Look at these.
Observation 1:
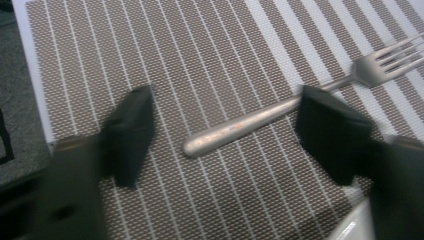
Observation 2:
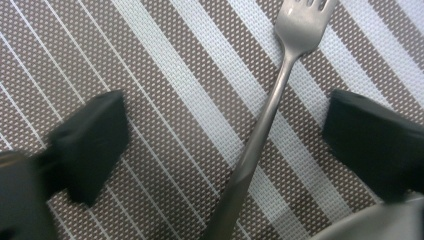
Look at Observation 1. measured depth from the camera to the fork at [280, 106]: 143 millimetres
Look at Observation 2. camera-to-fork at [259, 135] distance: 94 millimetres
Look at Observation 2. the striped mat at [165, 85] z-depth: 99 millimetres
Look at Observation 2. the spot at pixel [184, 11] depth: 102 millimetres
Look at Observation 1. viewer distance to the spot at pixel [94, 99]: 134 millimetres
